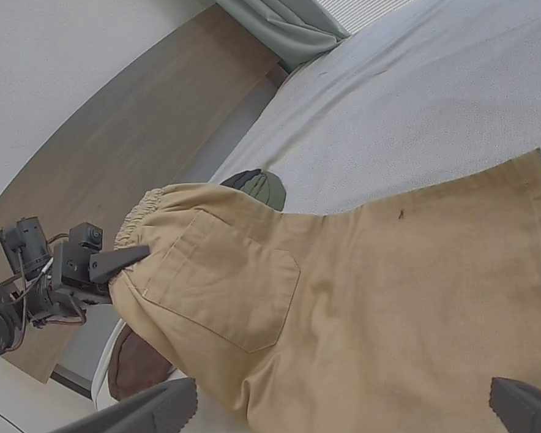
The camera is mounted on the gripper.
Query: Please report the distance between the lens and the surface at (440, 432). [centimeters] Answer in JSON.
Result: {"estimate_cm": 14.1}
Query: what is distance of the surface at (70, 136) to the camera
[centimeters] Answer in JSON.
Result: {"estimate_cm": 92.6}
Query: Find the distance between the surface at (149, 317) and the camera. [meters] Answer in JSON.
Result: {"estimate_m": 0.280}
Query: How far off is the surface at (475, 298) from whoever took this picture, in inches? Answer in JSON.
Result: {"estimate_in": 6.8}
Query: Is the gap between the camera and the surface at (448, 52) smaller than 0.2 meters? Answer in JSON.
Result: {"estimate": false}
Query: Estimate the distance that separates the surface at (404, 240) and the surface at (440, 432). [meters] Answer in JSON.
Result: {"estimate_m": 0.147}
